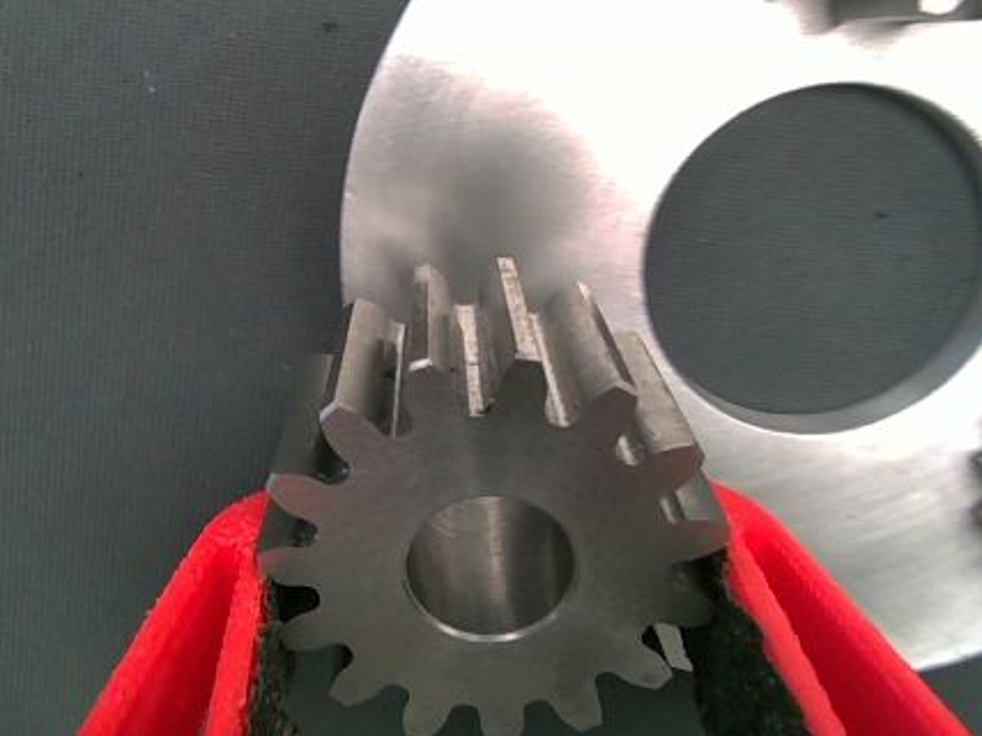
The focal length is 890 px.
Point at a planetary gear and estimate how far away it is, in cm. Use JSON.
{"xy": [536, 433], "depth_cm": 7.5}
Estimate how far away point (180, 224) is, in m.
0.138
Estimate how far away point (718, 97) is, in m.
0.119
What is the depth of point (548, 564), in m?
0.084
